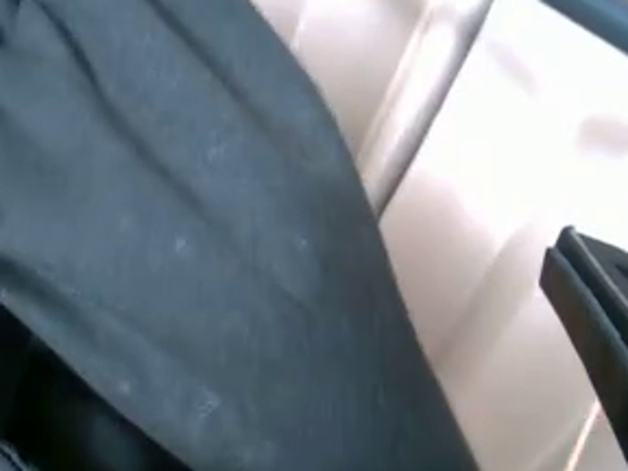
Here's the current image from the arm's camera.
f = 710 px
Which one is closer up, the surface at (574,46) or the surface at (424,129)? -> Between the surface at (574,46) and the surface at (424,129), the one closer to the camera is the surface at (574,46).
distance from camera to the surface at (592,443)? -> The depth at the surface at (592,443) is 747 mm.
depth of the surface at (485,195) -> In camera coordinates, the surface at (485,195) has a depth of 790 mm.
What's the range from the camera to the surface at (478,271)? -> From where the picture was taken, the surface at (478,271) is about 843 mm away.
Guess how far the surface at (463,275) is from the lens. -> The camera is separated from the surface at (463,275) by 855 mm.
